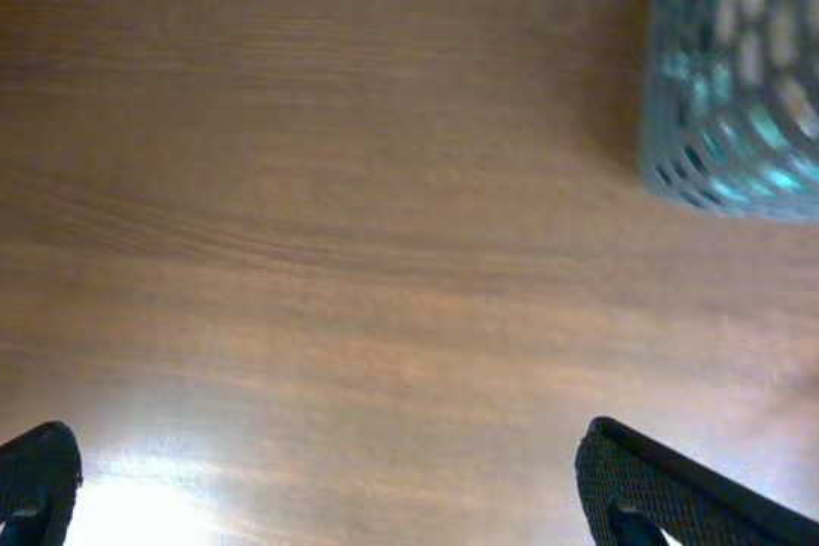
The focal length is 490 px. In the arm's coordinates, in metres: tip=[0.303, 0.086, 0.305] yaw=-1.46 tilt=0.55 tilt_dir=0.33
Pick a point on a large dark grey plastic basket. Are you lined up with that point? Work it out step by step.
Large dark grey plastic basket: at (731, 158)
Going straight down, the gripper lands at: (391, 345)
Gap right in the image ≈ 0.183 m
Gap up in the image ≈ 0.109 m
Image right, in the arm's axes = (cos(yaw), sin(yaw)) = (cos(-1.46), sin(-1.46)) = (0.111, -0.994)
Image up, in the arm's axes = (-sin(yaw), cos(yaw)) = (0.994, 0.111)
Move = gap right × image right + gap up × image up = 0.183 × (0.111, -0.994) + 0.109 × (0.994, 0.111) = (0.129, -0.170) m
Target = tip + move = (0.303, 0.086) + (0.129, -0.170) = (0.432, -0.084) m
Distance to move = √(0.129² + (-0.170)²) = 0.213 m
Lined up (within 0.02 m)? 0.213 ≥ 0.02, so no
